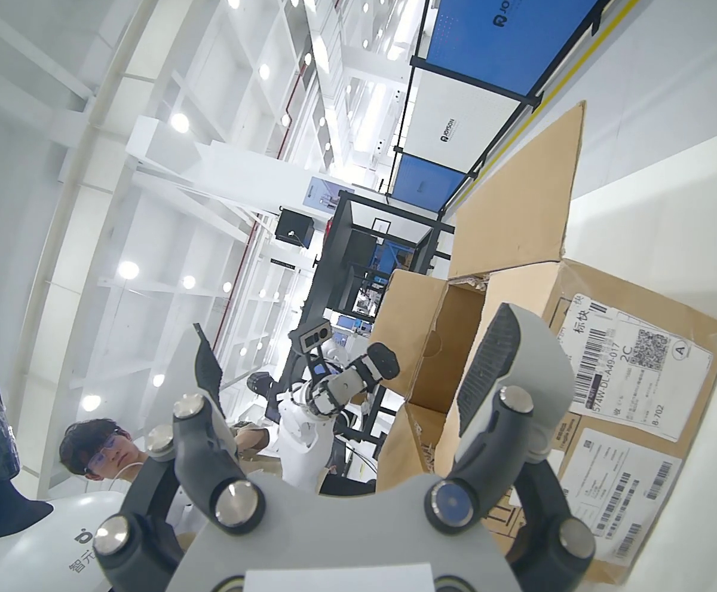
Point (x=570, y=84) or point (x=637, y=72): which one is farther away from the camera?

point (x=570, y=84)

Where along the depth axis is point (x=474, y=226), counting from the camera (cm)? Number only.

39

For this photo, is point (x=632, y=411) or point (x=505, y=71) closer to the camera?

point (x=632, y=411)

